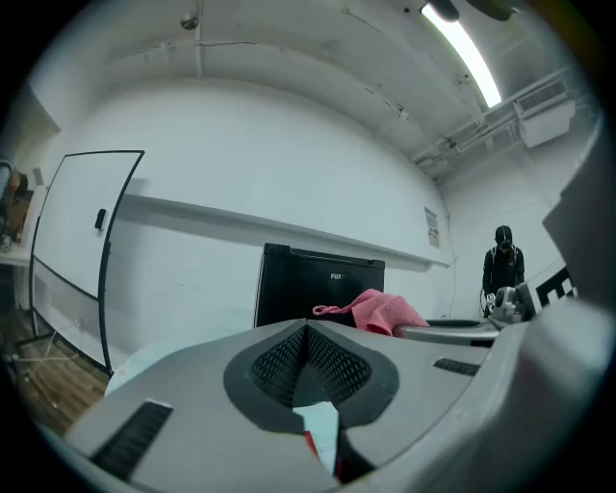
Which of the spot at pixel (x=426, y=241) or the spot at pixel (x=195, y=156) is the shorter distance from the camera? Reply in plain English.
=> The spot at pixel (x=195, y=156) sits closer.
Depth to the spot at pixel (x=374, y=125), please. Use centimeters. Reply in plain English.
=> Roughly 143 centimetres.
What's the camera depth reading for the spot at pixel (x=399, y=202) in centimeters? Reply in plain English.
=> I'd say 141 centimetres.
